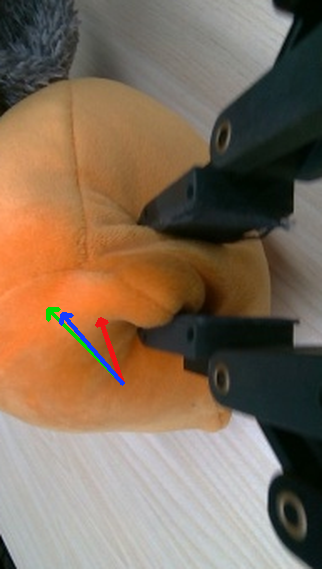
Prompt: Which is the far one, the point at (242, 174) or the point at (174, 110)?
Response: the point at (174, 110)

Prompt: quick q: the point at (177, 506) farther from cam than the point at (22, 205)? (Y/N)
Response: Y

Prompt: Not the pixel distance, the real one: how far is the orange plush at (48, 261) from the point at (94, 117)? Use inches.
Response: around 1.9 inches

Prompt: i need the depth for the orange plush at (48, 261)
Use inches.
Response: around 3.4 inches

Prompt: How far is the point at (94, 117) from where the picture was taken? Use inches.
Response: around 4.2 inches

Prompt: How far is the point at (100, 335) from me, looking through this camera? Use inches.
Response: around 3.6 inches

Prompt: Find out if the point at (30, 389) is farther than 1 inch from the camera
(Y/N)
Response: Y

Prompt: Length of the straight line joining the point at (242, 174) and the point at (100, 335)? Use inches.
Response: around 2.0 inches

